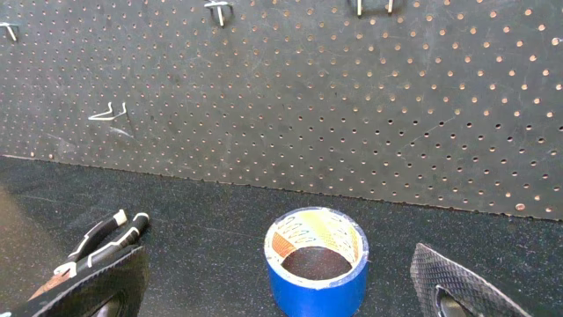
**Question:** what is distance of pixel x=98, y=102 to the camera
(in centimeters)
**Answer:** Approximately 44.6 centimeters

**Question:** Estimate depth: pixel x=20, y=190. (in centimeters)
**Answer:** Approximately 46.1 centimeters

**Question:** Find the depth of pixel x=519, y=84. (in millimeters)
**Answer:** Approximately 270 millimeters

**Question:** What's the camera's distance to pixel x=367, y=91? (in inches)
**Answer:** Approximately 12.5 inches

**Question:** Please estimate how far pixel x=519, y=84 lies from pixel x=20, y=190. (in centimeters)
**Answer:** Approximately 68.3 centimeters

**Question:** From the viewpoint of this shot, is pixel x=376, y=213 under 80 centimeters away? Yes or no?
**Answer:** Yes

